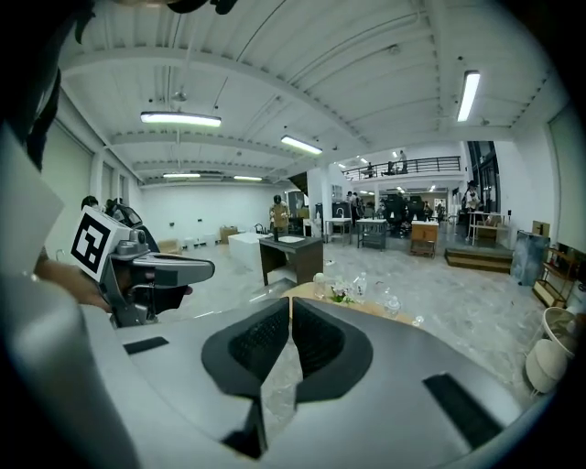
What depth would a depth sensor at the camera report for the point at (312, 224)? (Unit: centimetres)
447 cm.
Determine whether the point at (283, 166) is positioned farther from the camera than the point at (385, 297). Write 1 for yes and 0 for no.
1
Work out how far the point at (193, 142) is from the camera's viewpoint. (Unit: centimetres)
218 cm.
